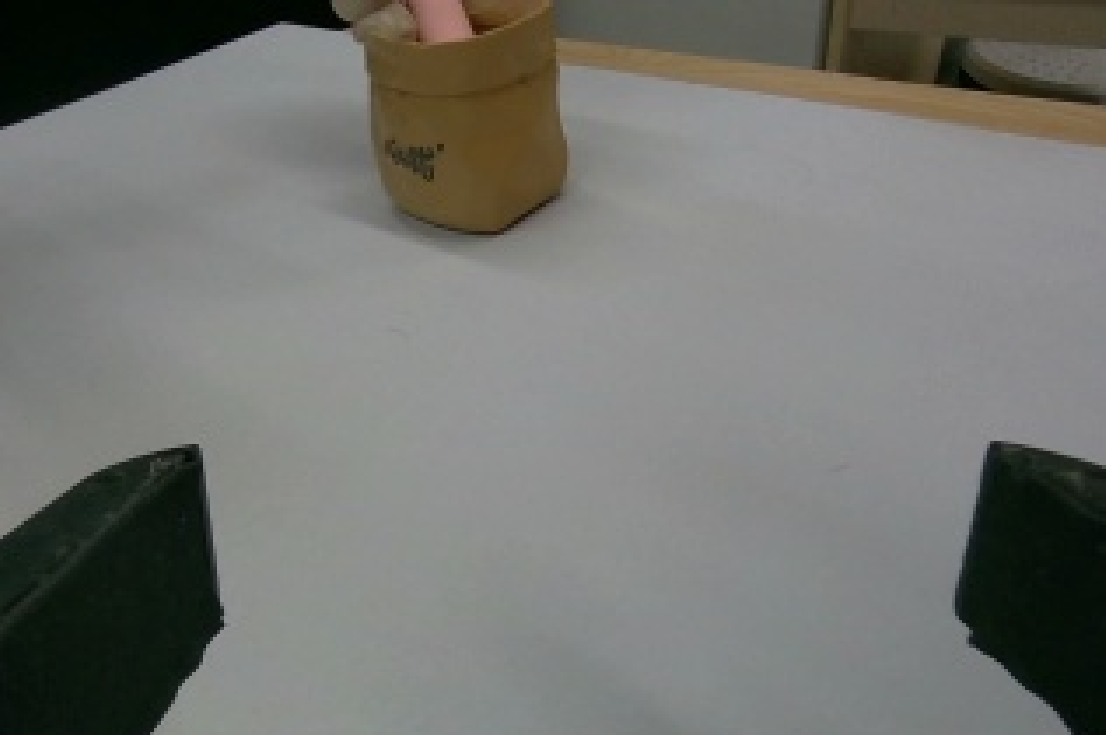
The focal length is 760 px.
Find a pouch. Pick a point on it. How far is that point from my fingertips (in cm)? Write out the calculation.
Where the fingertips would meet: at (576, 463), depth ~ 11.2 cm
Pouch: at (467, 141), depth ~ 29.0 cm
Ahead = object depth - fingertip depth = 29.0 - 11.2 = 17.8 cm
Right of the fingertips ~ -2.8 cm
Down from the fingertips ~ -11.3 cm
Straight-line distance = sqrt(ahead**2 + right**2 + down**2) = sqrt(17.8**2 + (-2.8)**2 + (-11.3)**2) = 21.3 cm
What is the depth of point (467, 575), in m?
0.189
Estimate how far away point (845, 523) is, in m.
0.185
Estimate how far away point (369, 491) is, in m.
0.216
